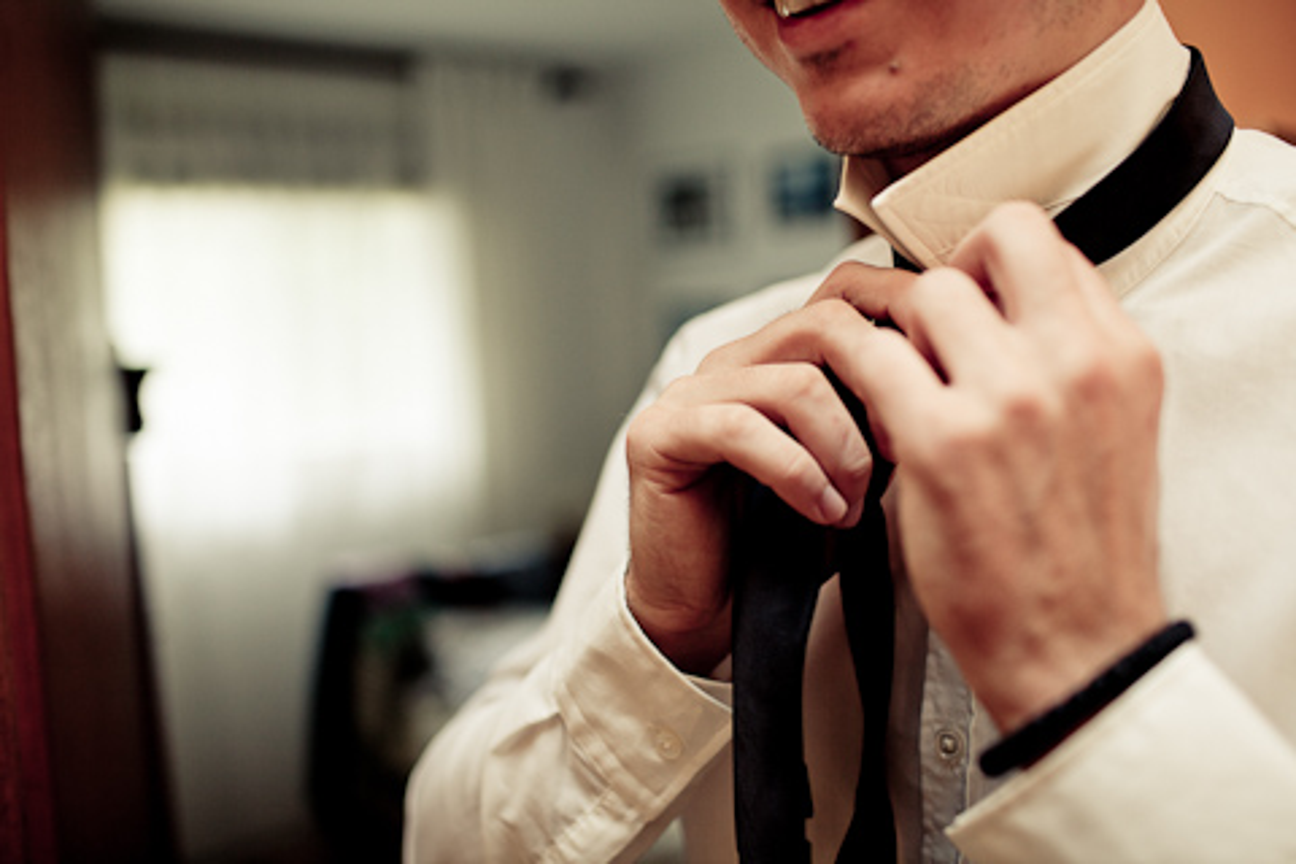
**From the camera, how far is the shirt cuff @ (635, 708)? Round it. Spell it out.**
Sixty-two centimetres

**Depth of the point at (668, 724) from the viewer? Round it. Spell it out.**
Sixty-one centimetres

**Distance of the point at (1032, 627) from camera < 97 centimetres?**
Yes

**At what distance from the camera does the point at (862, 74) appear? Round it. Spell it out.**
Sixty centimetres

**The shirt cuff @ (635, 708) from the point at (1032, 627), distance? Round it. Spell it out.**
Nineteen centimetres

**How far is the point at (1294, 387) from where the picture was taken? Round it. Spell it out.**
Fifty-nine centimetres

